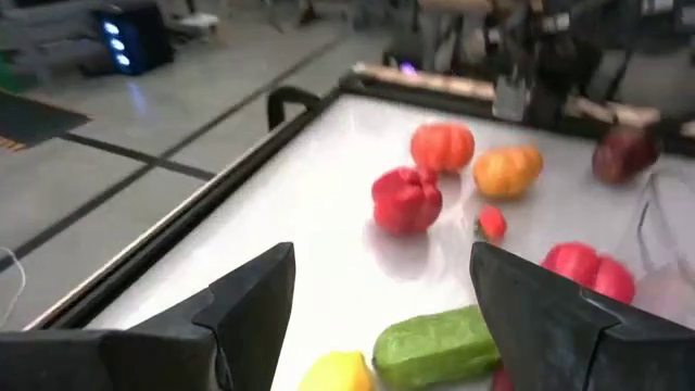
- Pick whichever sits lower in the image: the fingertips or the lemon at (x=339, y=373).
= the lemon at (x=339, y=373)
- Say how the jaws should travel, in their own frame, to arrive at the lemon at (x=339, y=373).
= left 19 millimeters; down 141 millimeters; forward 90 millimeters
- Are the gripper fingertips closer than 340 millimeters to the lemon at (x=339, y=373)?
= yes
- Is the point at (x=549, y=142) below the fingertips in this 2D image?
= no
